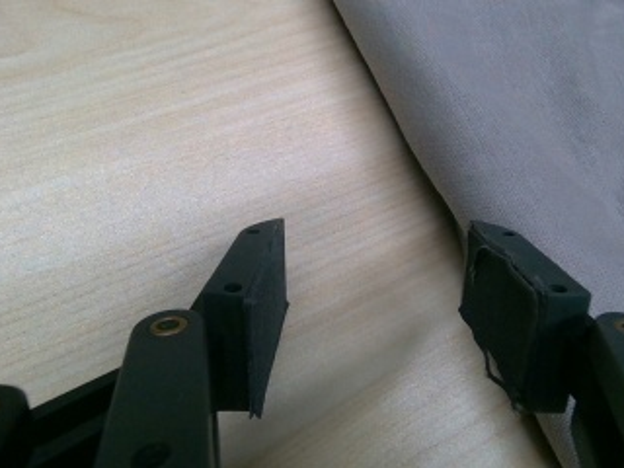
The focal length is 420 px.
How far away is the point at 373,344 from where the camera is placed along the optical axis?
0.366 ft

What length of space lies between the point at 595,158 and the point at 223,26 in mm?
138

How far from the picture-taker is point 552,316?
6.8 centimetres

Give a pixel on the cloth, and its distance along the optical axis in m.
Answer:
(589, 117), 0.153 m

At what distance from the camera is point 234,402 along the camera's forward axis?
0.241ft

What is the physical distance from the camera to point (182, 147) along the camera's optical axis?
4.82 inches

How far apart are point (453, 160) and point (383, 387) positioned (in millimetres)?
62

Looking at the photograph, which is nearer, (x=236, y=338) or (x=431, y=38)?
(x=236, y=338)

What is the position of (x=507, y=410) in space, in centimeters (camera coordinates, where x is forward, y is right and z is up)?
(11.2, 5.4, -4.8)

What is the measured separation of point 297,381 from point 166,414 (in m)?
0.056

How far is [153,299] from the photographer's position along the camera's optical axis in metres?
0.105

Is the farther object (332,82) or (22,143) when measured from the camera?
(332,82)

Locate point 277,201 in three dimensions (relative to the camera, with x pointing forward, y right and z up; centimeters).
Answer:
(12.2, -0.9, 0.9)

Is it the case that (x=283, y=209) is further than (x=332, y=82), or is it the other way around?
(x=332, y=82)

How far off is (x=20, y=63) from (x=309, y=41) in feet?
0.282

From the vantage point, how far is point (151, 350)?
0.063 m

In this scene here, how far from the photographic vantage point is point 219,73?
0.443 ft

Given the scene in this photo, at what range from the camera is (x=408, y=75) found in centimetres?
11.8
